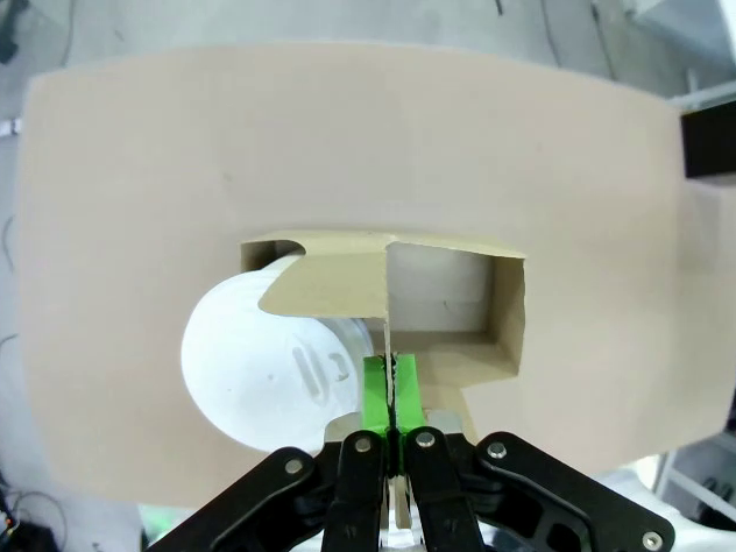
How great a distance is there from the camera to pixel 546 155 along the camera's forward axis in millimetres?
502

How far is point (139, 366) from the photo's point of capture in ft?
1.515

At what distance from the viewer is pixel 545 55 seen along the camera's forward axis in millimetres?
1422

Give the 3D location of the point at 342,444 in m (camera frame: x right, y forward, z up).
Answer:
(-0.007, 0.106, -0.045)

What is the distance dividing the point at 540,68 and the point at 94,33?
166.2 centimetres

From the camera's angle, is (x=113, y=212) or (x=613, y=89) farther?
(x=613, y=89)

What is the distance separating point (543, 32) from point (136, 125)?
63.26 inches

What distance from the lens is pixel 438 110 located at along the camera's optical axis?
0.483m

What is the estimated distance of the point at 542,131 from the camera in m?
0.499

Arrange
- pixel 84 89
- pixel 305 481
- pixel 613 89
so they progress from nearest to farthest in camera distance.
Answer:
1. pixel 305 481
2. pixel 84 89
3. pixel 613 89

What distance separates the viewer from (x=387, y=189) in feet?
1.583

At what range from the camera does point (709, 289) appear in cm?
55.1

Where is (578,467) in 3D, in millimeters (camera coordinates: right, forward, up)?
(319, 540, -289)

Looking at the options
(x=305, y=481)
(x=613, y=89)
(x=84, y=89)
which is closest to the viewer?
(x=305, y=481)

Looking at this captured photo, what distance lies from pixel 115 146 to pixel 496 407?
0.588 meters

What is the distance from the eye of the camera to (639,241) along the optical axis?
1.726 feet

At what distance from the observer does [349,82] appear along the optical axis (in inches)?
18.48

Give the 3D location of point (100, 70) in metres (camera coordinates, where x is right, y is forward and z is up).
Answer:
(-0.350, 0.430, 0.272)

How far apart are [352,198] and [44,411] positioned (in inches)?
20.41

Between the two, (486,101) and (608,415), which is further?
(608,415)

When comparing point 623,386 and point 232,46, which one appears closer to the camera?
point 232,46

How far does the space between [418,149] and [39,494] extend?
2.035 meters

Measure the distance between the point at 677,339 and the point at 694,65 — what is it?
198.5 cm
